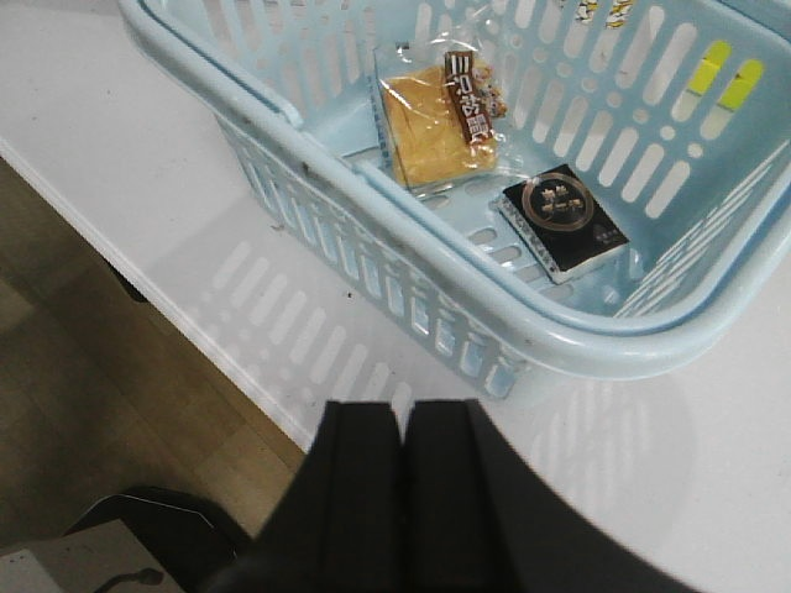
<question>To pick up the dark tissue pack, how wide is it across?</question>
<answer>75 millimetres</answer>
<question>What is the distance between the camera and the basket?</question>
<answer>357 millimetres</answer>
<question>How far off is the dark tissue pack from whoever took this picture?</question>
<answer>411 millimetres</answer>
